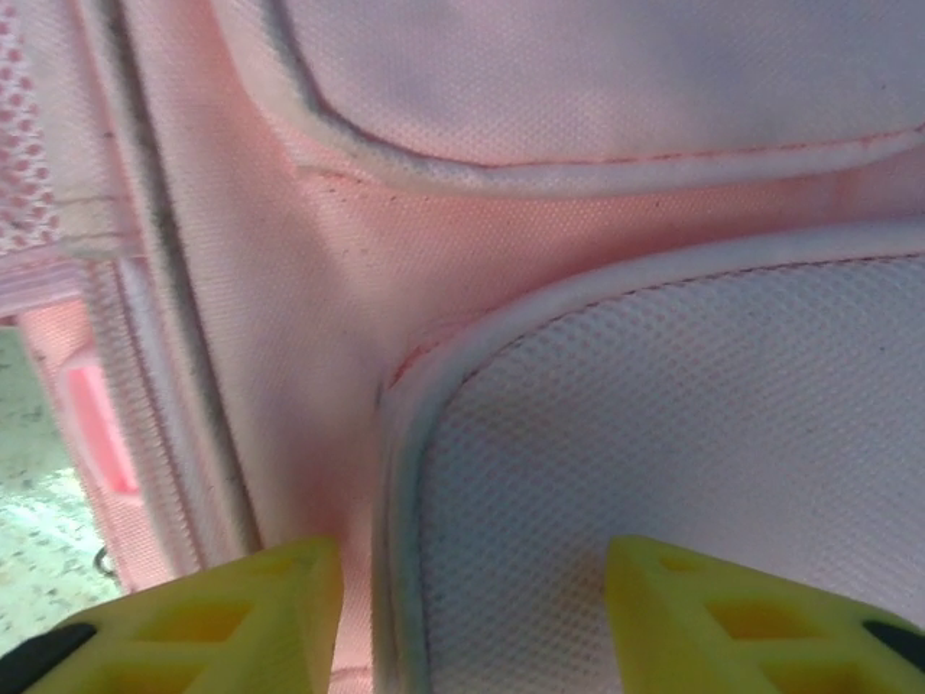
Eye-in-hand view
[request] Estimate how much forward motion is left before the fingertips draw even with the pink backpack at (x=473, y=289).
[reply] 22 millimeters
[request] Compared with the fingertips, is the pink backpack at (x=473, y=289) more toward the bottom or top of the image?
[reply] top
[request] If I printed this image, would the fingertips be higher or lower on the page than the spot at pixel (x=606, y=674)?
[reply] higher
